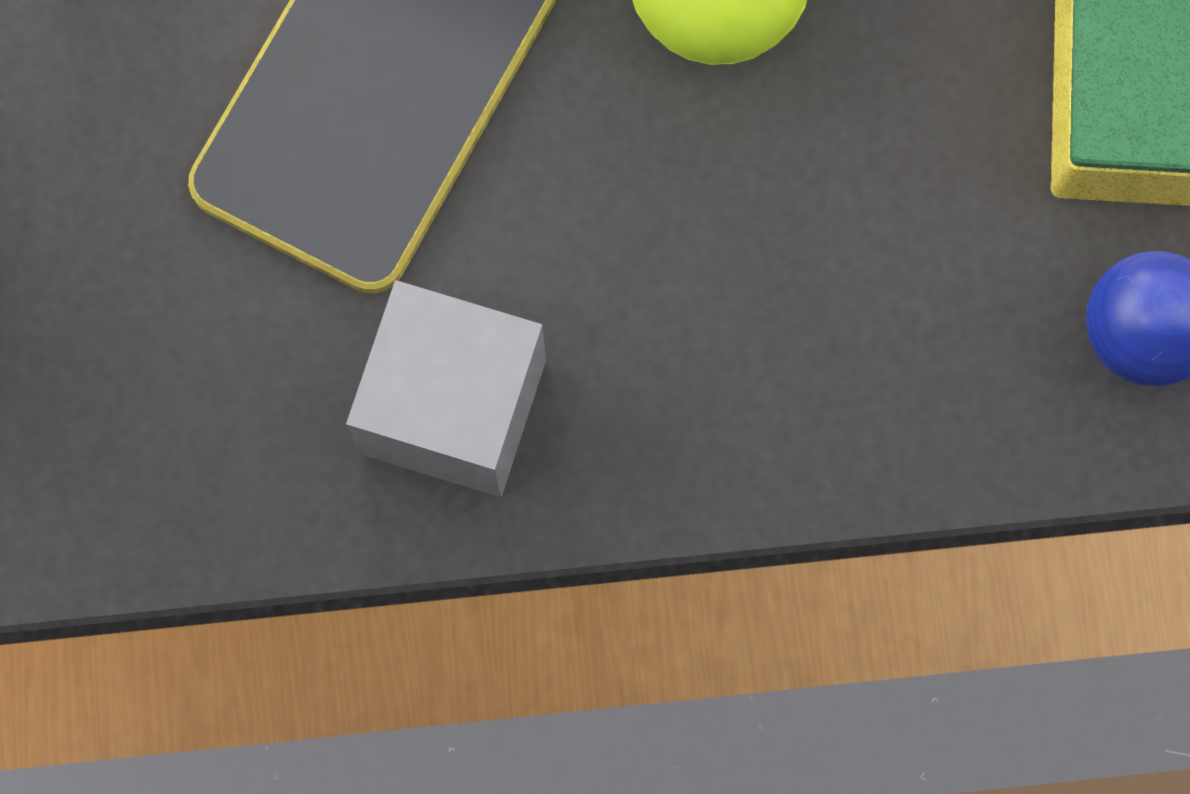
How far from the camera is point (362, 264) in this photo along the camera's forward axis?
0.787 meters

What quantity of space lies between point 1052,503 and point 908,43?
162 mm

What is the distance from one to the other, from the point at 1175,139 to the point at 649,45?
176 mm

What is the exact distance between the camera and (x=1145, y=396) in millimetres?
785

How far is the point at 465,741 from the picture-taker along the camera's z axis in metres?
0.407

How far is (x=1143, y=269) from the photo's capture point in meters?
0.755

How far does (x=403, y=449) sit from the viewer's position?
2.454 feet

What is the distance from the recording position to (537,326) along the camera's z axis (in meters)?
0.742

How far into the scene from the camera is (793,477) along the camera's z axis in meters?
0.780

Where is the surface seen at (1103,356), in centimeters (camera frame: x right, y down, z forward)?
(16.0, -1.3, 76.5)

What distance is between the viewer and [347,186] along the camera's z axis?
793 mm

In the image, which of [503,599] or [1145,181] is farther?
[503,599]

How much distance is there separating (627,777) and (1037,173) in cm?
44.3

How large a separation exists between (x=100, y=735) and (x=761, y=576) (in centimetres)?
47.4

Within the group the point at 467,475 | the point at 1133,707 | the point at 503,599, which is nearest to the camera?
the point at 1133,707

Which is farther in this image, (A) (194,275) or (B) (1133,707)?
(A) (194,275)

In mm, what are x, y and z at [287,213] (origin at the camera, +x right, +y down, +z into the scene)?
(-100, -60, 791)
